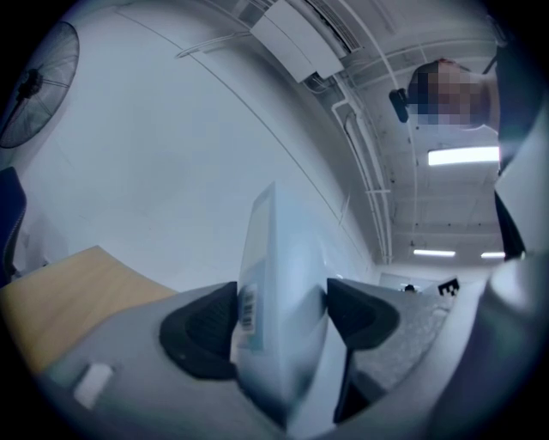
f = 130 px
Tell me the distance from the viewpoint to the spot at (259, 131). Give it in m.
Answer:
1.0 metres
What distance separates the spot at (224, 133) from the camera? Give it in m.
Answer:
0.8 metres
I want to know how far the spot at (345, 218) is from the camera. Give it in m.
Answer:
2.0 metres
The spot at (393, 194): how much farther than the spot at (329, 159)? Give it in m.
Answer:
0.8 metres
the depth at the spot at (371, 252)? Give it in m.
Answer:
3.6 metres
